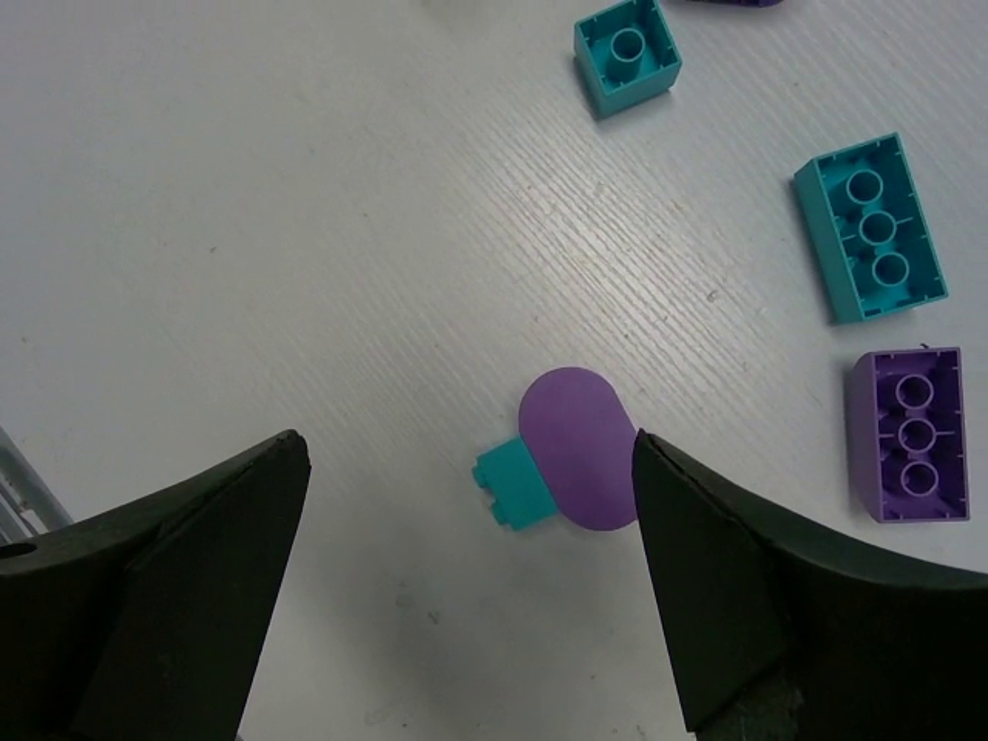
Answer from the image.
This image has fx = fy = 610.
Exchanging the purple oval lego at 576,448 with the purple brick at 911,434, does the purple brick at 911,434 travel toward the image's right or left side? left
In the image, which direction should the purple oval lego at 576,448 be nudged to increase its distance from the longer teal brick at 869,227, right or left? left
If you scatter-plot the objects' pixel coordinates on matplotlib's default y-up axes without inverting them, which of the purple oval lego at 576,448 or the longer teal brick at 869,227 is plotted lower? the longer teal brick
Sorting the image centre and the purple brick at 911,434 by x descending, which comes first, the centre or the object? the object
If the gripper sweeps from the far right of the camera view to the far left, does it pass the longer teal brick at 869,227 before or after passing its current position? before
